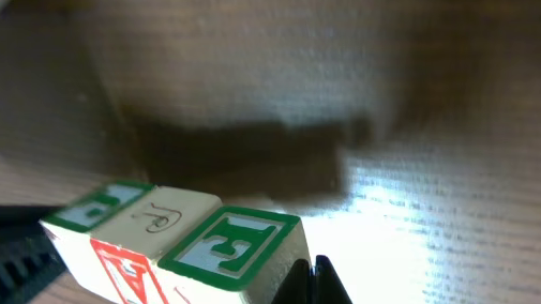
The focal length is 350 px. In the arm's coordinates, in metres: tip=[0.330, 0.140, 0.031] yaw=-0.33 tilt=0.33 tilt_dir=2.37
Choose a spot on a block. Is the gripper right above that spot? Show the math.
Block: at (223, 269)
Going straight down, the gripper lands at: (334, 220)
Offset right in the picture ≈ -0.018 m
Offset up in the picture ≈ 0.007 m, after correcting for the viewing angle (in raw pixels, the point is below the landing spot)
Picture right, in the arm's axes = (cos(yaw), sin(yaw)) = (cos(-0.33), sin(-0.33)) = (0.946, -0.324)
Picture up, in the arm's axes = (-sin(yaw), cos(yaw)) = (0.324, 0.946)
Move = offset right · picture right + offset up · picture up = -0.018 · (0.946, -0.324) + 0.007 · (0.324, 0.946) = (-0.015, 0.012) m
Target = tip + move = (0.330, 0.140) + (-0.015, 0.012) = (0.315, 0.152) m
Distance to move = √((-0.015)² + 0.012²) = 0.019 m
Lined up (within 0.02 m)? 0.019 < 0.02, so yes
